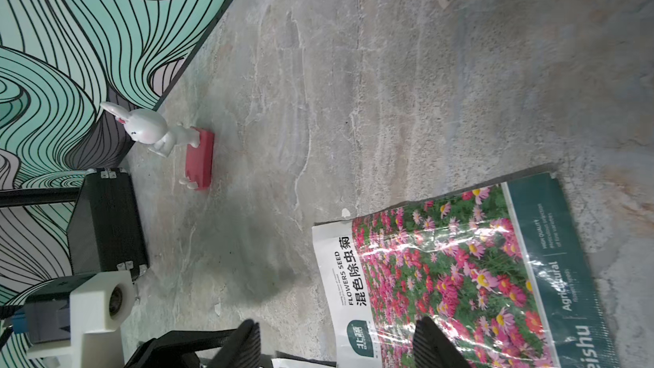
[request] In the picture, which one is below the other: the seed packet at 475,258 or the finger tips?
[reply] the finger tips
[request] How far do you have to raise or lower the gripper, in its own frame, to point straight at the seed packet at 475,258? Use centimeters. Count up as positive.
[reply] -2.2
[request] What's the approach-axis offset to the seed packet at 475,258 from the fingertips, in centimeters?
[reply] 6.2
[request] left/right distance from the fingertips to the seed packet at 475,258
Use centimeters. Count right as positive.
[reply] +8.6
